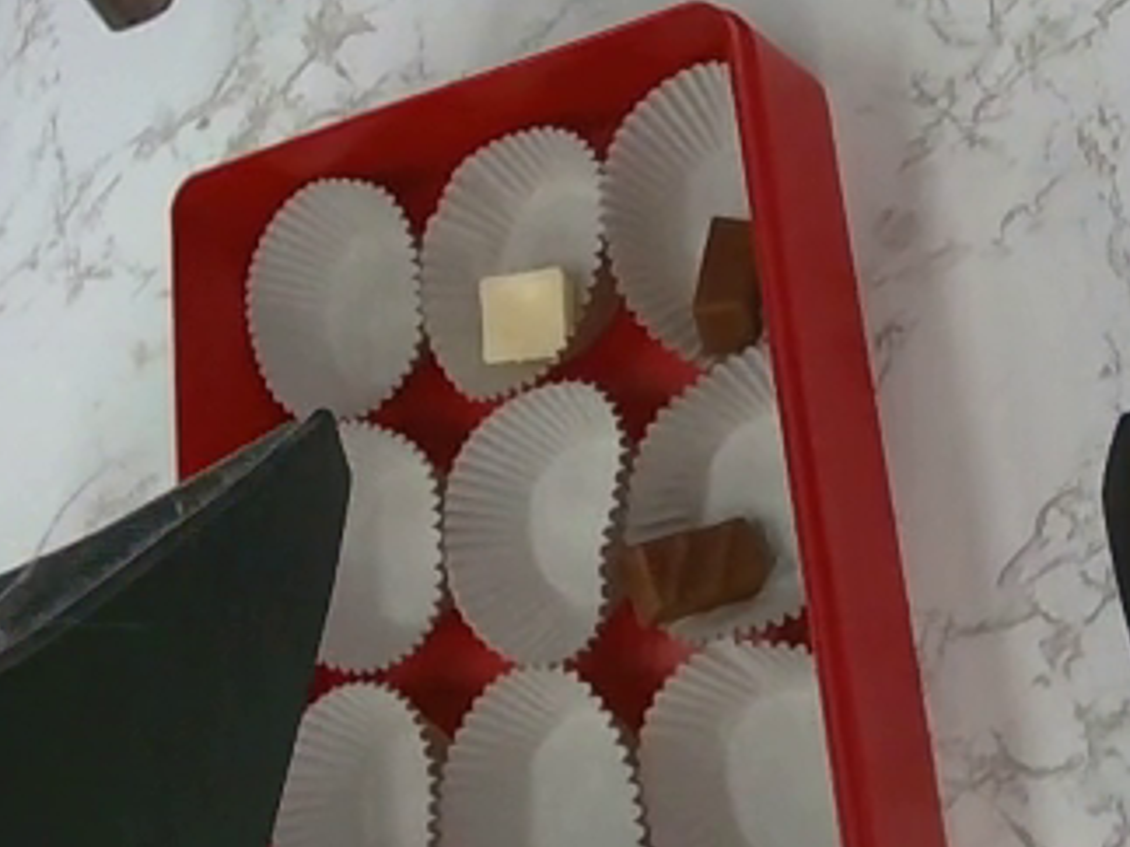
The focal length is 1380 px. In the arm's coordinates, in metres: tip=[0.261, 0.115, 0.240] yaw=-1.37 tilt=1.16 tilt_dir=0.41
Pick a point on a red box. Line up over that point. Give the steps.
Red box: at (411, 141)
Going straight down, the gripper lands at: (1114, 544)
Offset right in the picture ≈ -0.195 m
Offset up in the picture ≈ 0.125 m
Picture right, in the arm's axes = (cos(yaw), sin(yaw)) = (cos(-1.37), sin(-1.37)) = (0.199, -0.980)
Picture up, in the arm's axes = (-sin(yaw), cos(yaw)) = (0.980, 0.199)
Move = offset right × picture right + offset up × picture up = -0.195 × (0.199, -0.980) + 0.125 × (0.980, 0.199) = (0.084, 0.216) m
Target = tip + move = (0.261, 0.115) + (0.084, 0.216) = (0.345, 0.331) m
Length of the move = √(0.084² + 0.216²) = 0.232 m
Lined up already (within 0.02 m)? 0.232 ≥ 0.02, so no
